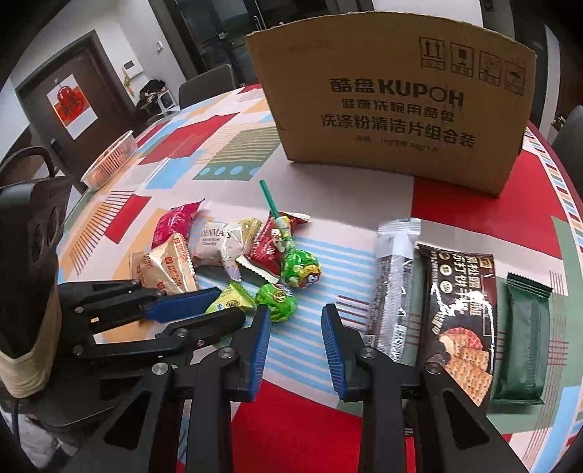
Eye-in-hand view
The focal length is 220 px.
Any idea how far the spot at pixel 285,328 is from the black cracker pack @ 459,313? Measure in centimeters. 10.9 cm
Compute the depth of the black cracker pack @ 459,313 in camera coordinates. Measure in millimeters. 99 mm
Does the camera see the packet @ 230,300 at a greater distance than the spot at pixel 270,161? No
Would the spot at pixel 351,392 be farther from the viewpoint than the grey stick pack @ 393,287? No
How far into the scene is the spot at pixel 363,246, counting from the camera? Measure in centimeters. 15.8 cm
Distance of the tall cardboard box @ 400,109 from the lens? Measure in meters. 0.131 m
